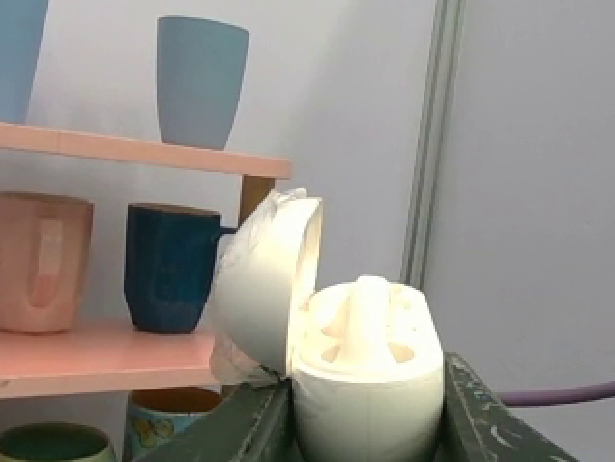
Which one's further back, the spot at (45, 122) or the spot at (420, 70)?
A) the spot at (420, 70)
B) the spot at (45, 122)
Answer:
A
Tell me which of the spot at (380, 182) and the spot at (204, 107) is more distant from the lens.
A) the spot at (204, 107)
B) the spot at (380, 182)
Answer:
B
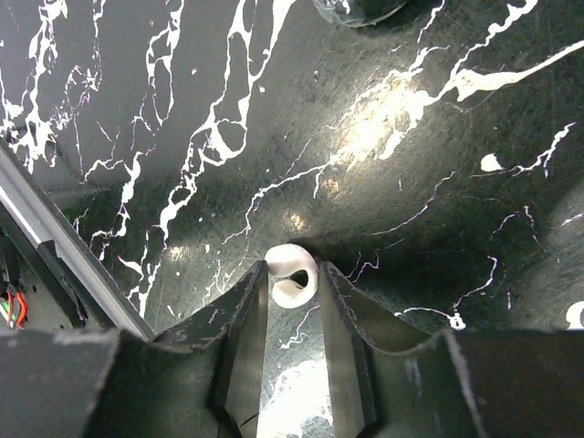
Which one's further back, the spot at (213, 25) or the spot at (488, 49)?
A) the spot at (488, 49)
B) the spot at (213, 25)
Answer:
B
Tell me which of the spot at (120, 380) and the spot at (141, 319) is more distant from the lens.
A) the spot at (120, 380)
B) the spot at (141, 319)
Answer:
B
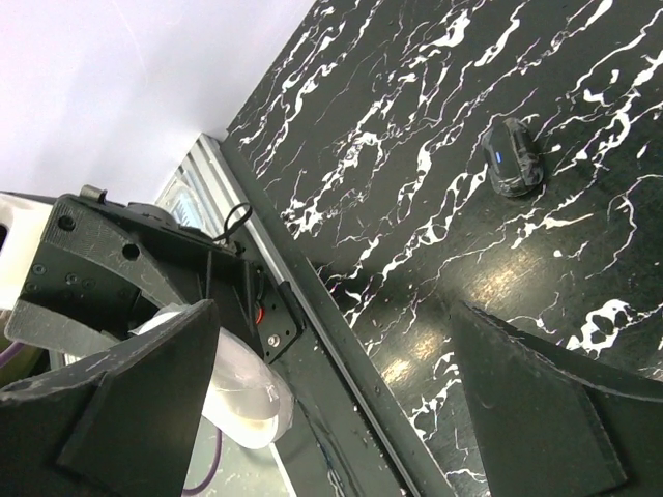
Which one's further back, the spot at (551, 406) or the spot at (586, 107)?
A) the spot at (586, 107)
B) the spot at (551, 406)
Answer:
A
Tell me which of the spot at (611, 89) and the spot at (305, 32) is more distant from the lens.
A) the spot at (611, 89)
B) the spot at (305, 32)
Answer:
B
